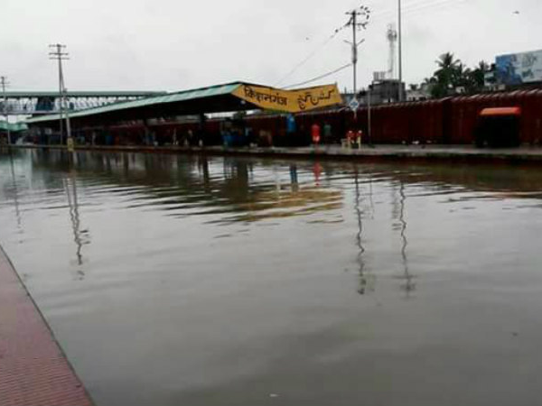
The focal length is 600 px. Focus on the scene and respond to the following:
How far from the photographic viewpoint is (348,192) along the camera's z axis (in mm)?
12952

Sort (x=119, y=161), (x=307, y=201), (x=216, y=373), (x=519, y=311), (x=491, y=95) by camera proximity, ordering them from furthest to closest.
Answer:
(x=119, y=161) > (x=491, y=95) > (x=307, y=201) > (x=519, y=311) > (x=216, y=373)

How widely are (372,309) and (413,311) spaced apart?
1.03ft

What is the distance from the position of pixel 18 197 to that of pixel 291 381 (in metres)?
13.7

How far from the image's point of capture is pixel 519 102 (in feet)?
80.9

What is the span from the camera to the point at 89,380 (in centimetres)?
365

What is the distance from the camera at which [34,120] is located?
78256 mm

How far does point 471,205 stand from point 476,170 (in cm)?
731

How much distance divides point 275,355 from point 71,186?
50.5ft

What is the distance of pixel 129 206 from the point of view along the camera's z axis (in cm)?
1225

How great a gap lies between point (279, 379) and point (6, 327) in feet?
6.96

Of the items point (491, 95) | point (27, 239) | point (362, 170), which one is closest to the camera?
point (27, 239)

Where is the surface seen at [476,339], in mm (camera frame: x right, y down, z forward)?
(1362, 908, 3922)

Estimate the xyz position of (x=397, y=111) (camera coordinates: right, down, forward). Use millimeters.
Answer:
(6877, -4971, 32363)

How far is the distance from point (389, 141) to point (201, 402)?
31.1 m

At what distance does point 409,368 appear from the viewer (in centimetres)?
354

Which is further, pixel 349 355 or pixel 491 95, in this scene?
pixel 491 95

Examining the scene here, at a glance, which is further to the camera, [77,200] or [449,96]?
[449,96]

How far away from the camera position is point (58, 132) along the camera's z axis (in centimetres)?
8080

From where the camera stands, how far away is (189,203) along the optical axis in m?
12.3

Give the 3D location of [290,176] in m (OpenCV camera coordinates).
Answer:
(0.59, -0.80, 18.07)

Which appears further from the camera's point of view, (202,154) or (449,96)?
(202,154)

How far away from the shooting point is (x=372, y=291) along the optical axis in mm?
5149
